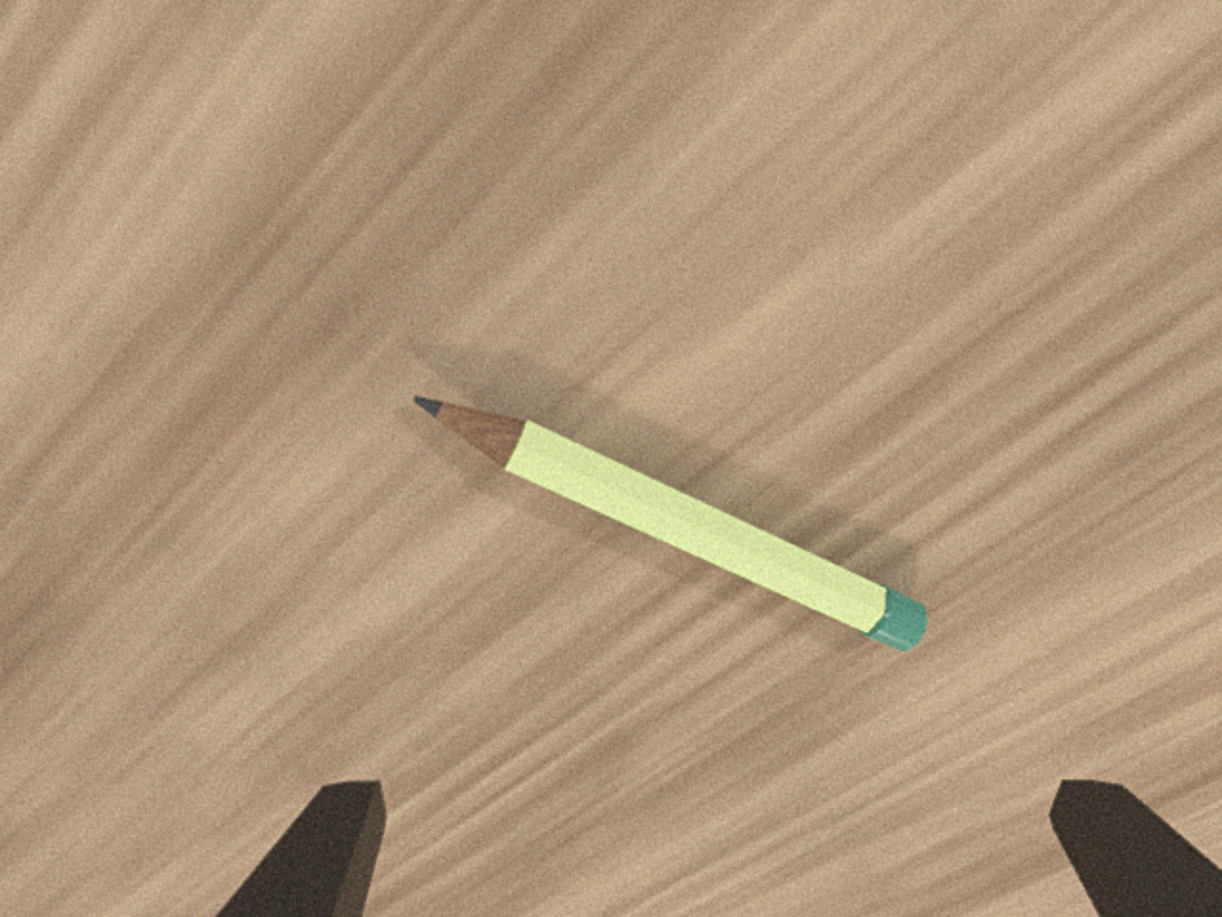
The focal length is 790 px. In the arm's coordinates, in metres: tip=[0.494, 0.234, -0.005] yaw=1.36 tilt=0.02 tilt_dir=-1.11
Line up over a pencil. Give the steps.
Pencil: pixel (686, 524)
Where the gripper would land: (687, 551)
Offset right in the image: about -0.001 m
Offset up in the image: about 0.008 m
Image right, in the arm's axes = (cos(yaw), sin(yaw)) = (cos(1.36), sin(1.36)) = (0.209, 0.978)
Image up, in the arm's axes = (-sin(yaw), cos(yaw)) = (-0.978, 0.209)
Move = offset right * image right + offset up * image up = -0.001 * (0.209, 0.978) + 0.008 * (-0.978, 0.209) = (-0.008, 0.001) m
Goal = tip + move = (0.494, 0.234) + (-0.008, 0.001) = (0.486, 0.235) m
Distance to move = sqrt((-0.008)^2 + 0.001^2) = 0.008 m
Lined up already (within 0.02 m)? 0.008 < 0.02, so yes
